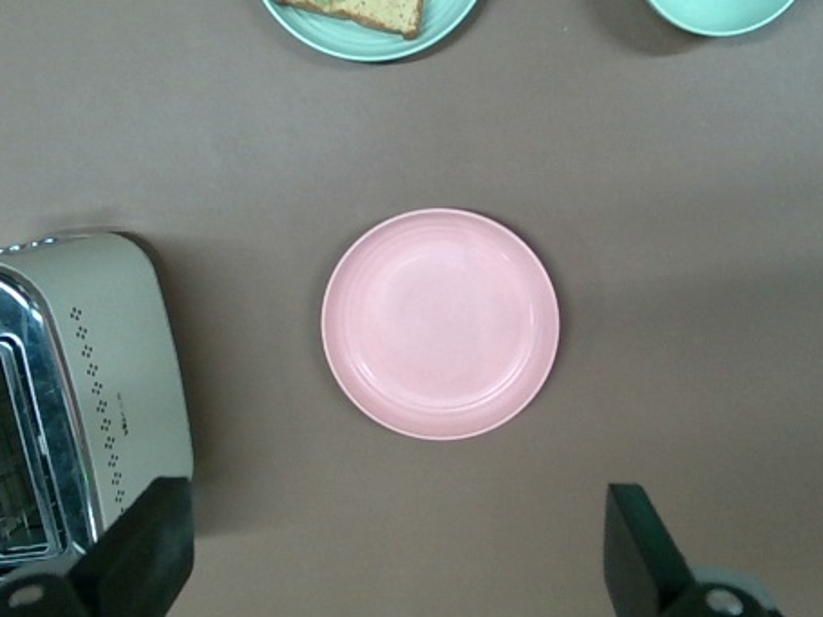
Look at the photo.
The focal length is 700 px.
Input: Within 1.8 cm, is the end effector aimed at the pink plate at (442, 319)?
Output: no
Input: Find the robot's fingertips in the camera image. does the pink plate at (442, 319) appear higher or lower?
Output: higher
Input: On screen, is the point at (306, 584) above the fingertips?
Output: no
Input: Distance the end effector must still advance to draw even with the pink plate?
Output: around 44.3 cm
